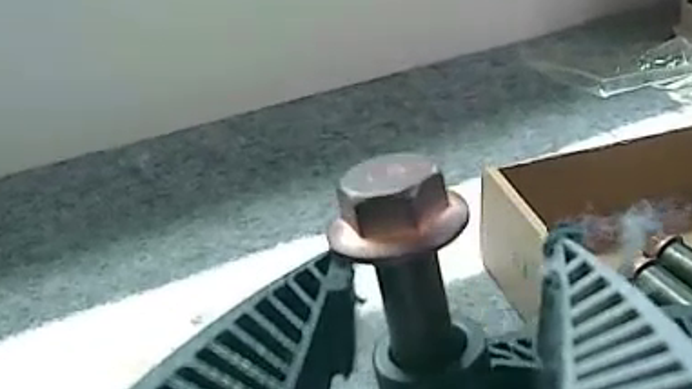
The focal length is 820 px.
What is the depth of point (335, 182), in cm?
44.8
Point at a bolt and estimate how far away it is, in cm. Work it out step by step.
Position in the image: (398, 215)
Opposite edges: (392, 356), (400, 154)
Size in the image = √((400 − 392)² + (356 − 154)²) = 202 px
Physical size ≈ 3.1 cm
Distance = focal length × physical size ÷ size in the image = 820 × 3.1 ÷ 202 = 12.6 cm
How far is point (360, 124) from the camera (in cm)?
50.7
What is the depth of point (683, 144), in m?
0.395
